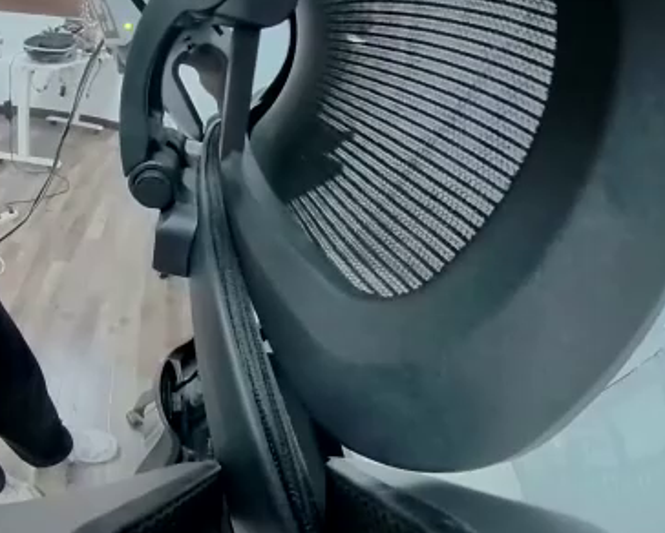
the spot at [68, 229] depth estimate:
108 cm.
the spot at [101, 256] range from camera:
109 cm.
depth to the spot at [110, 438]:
59 cm.
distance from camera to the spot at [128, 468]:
57 cm.
